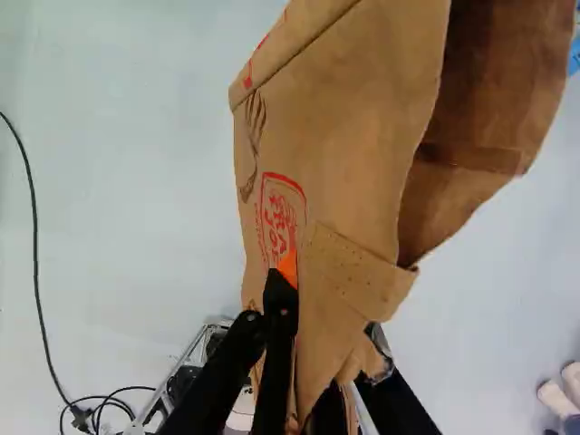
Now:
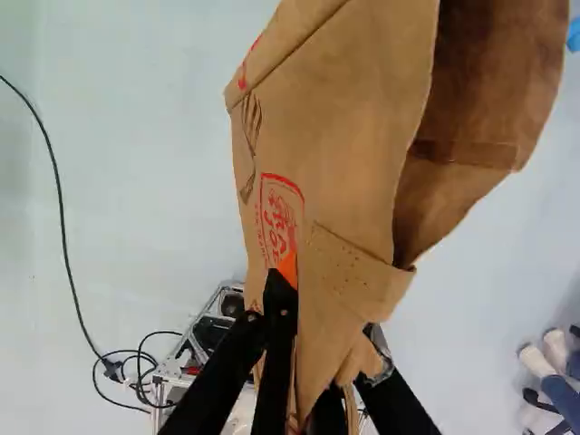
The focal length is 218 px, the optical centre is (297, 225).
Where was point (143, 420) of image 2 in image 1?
out of view
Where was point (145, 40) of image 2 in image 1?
[136, 63]
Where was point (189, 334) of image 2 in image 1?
[163, 391]
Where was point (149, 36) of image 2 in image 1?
[141, 59]
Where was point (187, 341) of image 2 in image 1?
[159, 400]
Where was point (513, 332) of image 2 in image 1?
[530, 367]
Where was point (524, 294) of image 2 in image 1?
[539, 326]
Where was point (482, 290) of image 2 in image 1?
[496, 322]
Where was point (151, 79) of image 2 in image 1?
[141, 101]
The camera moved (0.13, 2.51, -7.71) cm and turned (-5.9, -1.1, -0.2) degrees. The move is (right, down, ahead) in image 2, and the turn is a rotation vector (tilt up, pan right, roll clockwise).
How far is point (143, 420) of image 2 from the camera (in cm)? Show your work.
Same point in image 1: out of view, so can't triangulate
Estimated depth: about 125.6 cm
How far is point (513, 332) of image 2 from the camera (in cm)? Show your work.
Same point in image 1: (530, 367)
Lens distortion: too large to triangulate
Estimated depth: about 115.0 cm
